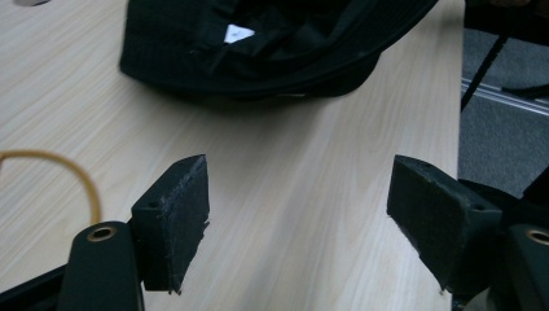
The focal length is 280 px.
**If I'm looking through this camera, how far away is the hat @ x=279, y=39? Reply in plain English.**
The hat @ x=279, y=39 sits 28.7 cm from the camera.

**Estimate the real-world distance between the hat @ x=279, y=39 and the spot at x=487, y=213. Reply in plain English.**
distance from the hat @ x=279, y=39 to the spot at x=487, y=213 is roughly 26.2 cm

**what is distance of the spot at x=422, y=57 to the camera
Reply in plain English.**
The camera sees the spot at x=422, y=57 at a depth of 30.9 cm.

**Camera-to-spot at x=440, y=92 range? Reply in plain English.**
The camera depth at the spot at x=440, y=92 is 27.9 cm.

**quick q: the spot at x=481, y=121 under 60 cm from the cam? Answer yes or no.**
no

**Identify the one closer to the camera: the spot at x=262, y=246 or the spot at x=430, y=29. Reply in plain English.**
Depth-wise, of the spot at x=262, y=246 and the spot at x=430, y=29, the nearer is the spot at x=262, y=246.

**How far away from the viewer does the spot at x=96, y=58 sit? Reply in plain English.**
The spot at x=96, y=58 is at a depth of 29.2 cm.

